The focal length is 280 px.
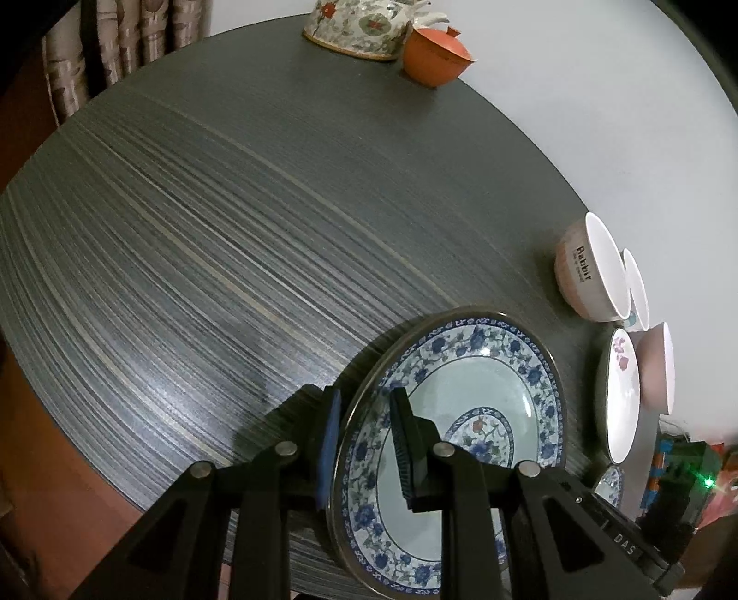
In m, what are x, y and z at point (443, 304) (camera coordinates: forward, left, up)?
(0.180, -0.051, 0.008)

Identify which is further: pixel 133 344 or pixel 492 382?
pixel 492 382

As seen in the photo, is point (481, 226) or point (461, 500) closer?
point (461, 500)

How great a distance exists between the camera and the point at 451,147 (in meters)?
0.235

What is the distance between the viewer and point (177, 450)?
0.104 m

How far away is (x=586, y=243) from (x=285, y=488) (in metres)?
0.273

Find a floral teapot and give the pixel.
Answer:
[355, 23]

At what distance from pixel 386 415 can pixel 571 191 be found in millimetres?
478

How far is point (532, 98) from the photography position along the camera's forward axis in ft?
0.918

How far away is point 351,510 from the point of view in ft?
0.380

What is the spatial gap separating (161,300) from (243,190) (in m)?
0.080

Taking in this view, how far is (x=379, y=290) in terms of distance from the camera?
0.165m

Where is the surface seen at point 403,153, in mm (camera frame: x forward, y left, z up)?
(205, -31, 135)

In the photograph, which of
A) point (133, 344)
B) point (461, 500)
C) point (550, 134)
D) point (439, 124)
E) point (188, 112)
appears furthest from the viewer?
point (550, 134)

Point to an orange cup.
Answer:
(436, 53)

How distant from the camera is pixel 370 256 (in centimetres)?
16.9

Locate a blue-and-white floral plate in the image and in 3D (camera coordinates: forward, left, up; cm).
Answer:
(466,410), at (16.5, -6.4, -5.9)

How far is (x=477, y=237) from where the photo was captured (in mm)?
211

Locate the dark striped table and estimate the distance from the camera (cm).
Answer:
[207,230], 13.5 cm

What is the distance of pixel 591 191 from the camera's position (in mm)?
339

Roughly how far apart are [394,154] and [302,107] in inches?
3.41
